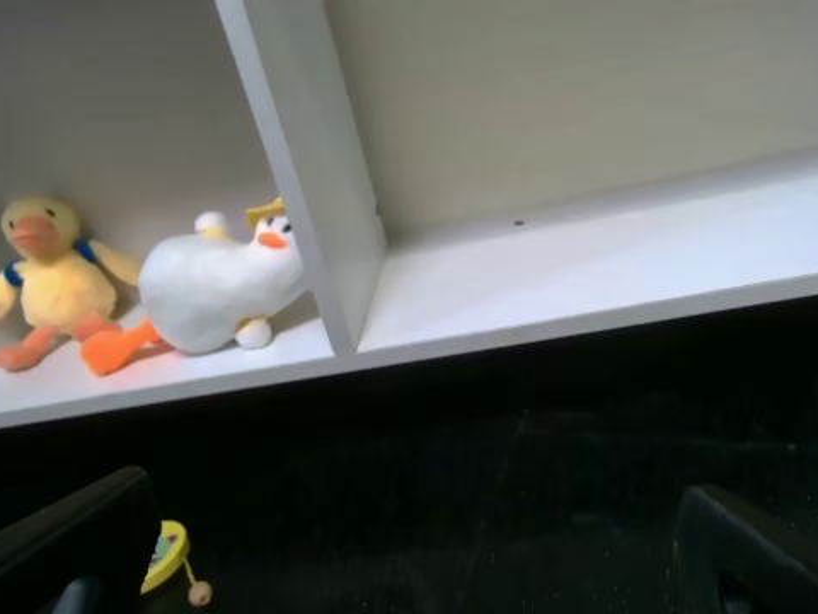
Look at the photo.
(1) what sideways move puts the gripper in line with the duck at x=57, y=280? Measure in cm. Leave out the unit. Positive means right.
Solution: -28.3
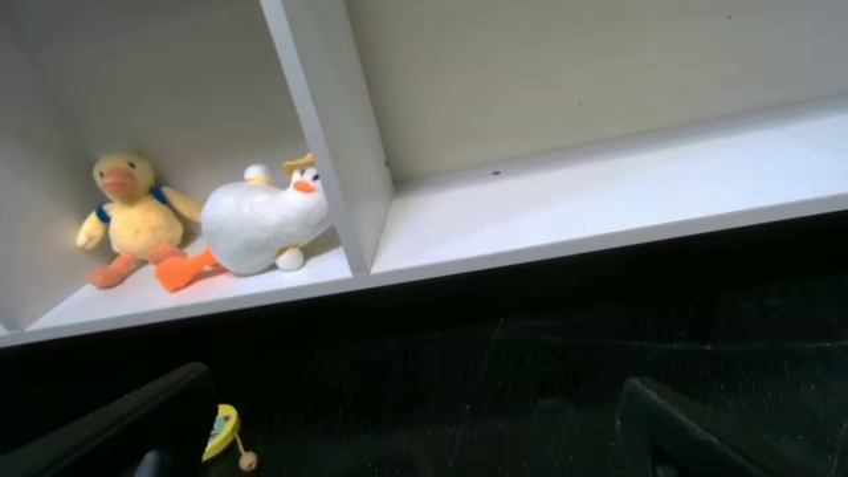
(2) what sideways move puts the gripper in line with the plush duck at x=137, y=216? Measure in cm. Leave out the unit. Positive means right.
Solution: -28.3
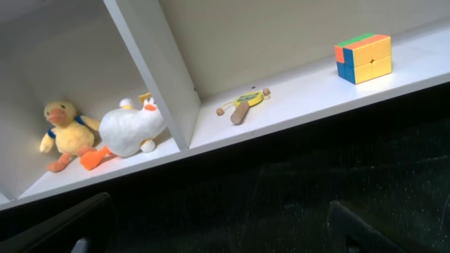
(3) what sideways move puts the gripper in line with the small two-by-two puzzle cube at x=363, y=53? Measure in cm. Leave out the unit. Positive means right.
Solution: +17.9
